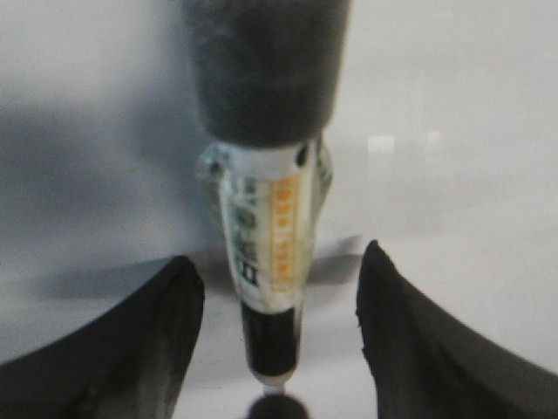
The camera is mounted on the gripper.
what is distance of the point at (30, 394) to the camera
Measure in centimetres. 6.2 cm
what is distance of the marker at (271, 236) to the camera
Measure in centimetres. 8.8 cm
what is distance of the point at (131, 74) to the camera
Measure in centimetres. 8.6 cm
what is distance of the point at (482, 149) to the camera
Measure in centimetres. 11.8 cm
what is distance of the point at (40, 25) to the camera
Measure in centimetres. 7.9 cm
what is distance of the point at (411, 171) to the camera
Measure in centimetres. 11.8 cm
